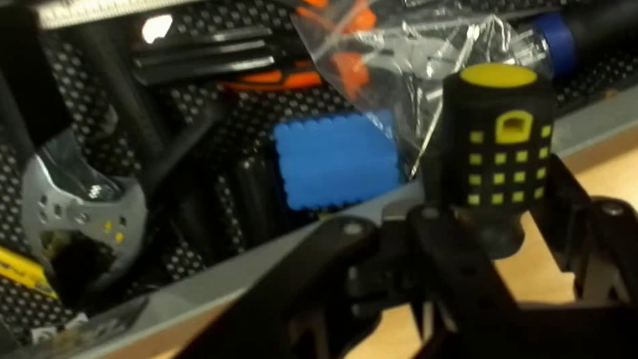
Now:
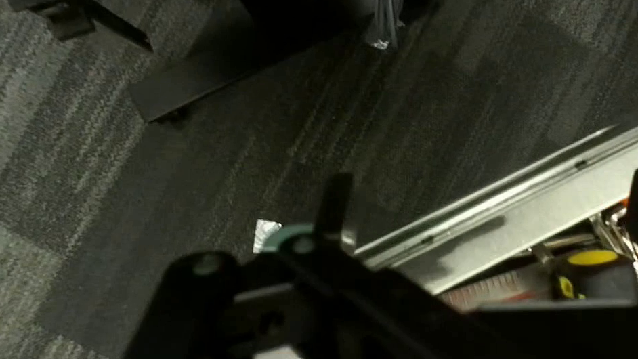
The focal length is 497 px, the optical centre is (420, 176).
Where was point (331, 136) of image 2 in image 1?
out of view
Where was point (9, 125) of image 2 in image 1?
out of view
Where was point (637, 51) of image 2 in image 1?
out of view
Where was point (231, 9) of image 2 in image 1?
out of view
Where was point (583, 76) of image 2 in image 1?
out of view
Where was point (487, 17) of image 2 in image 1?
out of view
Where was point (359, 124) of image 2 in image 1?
out of view
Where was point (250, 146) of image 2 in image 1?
out of view
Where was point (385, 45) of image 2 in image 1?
out of view
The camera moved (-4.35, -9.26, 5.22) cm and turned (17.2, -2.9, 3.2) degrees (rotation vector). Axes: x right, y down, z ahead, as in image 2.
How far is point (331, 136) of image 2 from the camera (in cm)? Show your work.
In image 1: out of view, so can't triangulate
Estimated depth ≈ 111.1 cm
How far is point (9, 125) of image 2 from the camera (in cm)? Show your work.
In image 1: out of view, so can't triangulate
Estimated depth ≈ 106.4 cm
